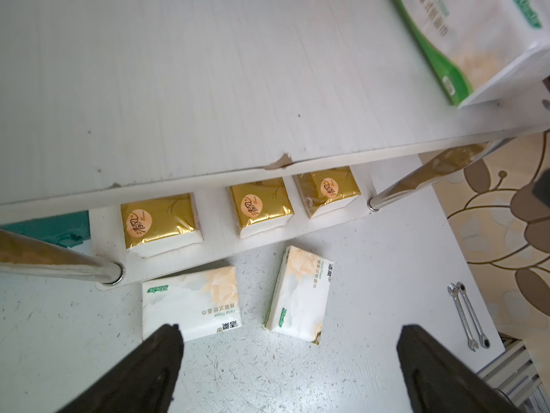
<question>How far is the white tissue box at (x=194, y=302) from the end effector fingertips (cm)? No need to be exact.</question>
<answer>29 centimetres from the fingertips.</answer>
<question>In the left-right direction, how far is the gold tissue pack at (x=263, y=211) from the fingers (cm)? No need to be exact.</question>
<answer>From here, 4 centimetres left.</answer>
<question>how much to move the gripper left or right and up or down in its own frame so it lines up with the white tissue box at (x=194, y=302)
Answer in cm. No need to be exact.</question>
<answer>You'd move 14 centimetres left and 18 centimetres down.</answer>
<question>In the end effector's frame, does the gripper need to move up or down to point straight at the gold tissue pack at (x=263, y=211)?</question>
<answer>The gripper should go down.</answer>
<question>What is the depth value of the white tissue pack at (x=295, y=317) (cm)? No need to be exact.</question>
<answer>About 37 centimetres from the camera.</answer>
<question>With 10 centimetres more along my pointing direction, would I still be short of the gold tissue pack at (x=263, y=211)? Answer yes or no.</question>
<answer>yes</answer>
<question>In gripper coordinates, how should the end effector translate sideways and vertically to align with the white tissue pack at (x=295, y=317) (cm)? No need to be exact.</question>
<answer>Shift 1 centimetre right and 23 centimetres down.</answer>
